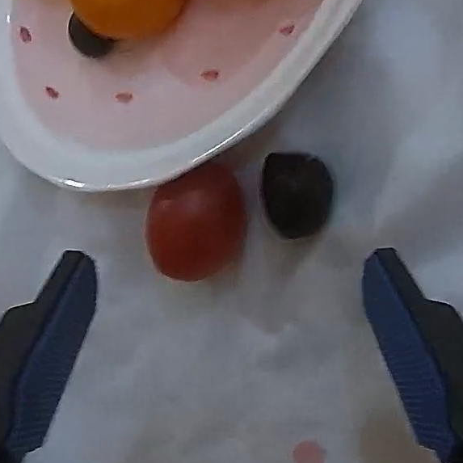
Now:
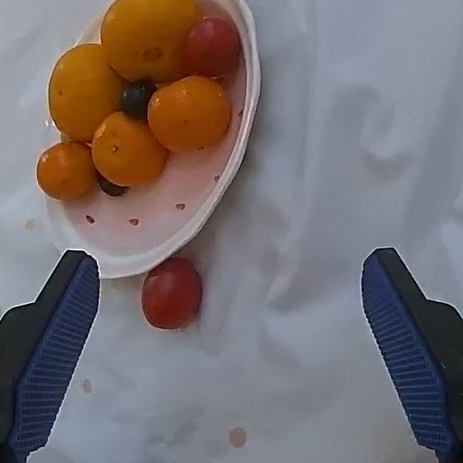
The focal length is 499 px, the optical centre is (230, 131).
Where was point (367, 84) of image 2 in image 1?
out of view
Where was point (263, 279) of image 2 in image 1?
[374, 206]
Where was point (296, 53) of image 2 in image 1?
out of view
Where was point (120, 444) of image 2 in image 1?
[101, 437]
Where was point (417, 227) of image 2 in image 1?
out of view
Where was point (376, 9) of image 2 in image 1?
out of view
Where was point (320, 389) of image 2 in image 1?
out of view
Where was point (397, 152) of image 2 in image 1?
out of view
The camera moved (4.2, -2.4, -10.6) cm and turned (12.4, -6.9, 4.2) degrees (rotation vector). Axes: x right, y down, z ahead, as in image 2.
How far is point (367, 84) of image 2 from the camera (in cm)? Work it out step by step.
In image 1: out of view, so can't triangulate
Depth: about 20.4 cm
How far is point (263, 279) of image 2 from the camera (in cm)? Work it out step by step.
In image 1: (374, 206)
Lens distortion: too large to triangulate
Depth: about 22.5 cm
